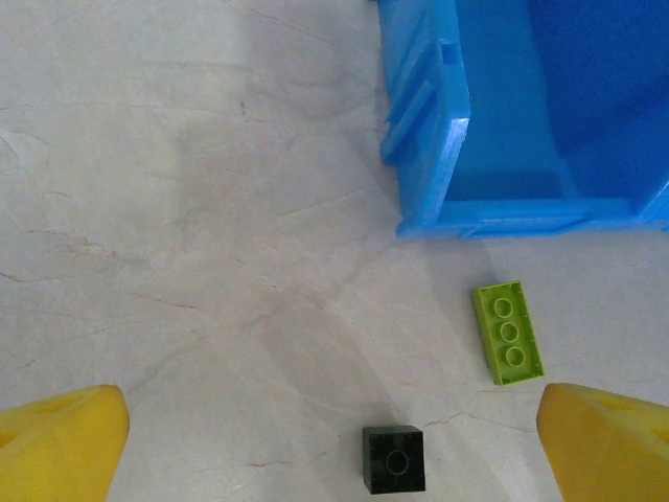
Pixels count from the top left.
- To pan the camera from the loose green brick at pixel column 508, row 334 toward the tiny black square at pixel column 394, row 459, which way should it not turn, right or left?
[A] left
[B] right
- [B]
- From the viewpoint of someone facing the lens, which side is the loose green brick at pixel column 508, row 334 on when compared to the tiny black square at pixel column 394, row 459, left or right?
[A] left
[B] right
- [A]
